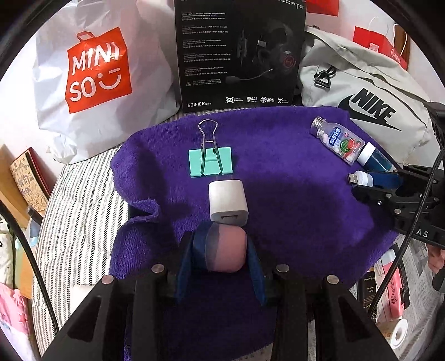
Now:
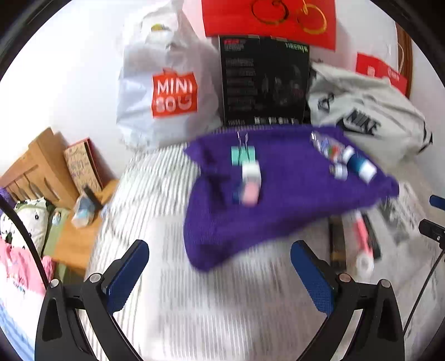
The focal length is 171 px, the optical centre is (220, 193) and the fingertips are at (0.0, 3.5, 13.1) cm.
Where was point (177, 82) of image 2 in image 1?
[98, 50]
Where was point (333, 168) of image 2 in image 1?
[355, 177]
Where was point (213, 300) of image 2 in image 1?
out of view
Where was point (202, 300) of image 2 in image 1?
out of view
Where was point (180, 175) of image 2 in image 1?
[110, 206]
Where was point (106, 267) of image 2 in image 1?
out of view
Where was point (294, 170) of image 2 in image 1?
[298, 183]
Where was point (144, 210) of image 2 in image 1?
[67, 271]
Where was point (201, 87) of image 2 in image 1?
[135, 51]
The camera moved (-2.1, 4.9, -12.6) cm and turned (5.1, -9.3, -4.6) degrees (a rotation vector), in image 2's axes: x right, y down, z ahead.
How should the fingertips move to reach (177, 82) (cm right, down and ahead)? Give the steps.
Same point in image 1: (98, 50)
Lens distortion: too large to triangulate
Estimated depth: about 24.5 cm
Right of the camera: about -7.3 cm
Down from the camera: about -19.2 cm
From the fingertips = (right, down, depth) - fingertips = (-7.3, -19.2, 24.5) - (0.0, 3.5, 13.1) = (-7.3, -22.7, 11.4) cm
Between the fingers? no
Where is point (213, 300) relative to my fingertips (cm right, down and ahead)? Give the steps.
Same point in image 1: out of view, so can't triangulate
Estimated depth: about 15.2 cm
Right of the camera: about -0.7 cm
Down from the camera: about 11.2 cm
From the fingertips = (right, down, depth) - fingertips = (-0.7, 11.2, 15.2) - (0.0, 3.5, 13.1) = (-0.7, 7.7, 2.1) cm
Between the fingers? no
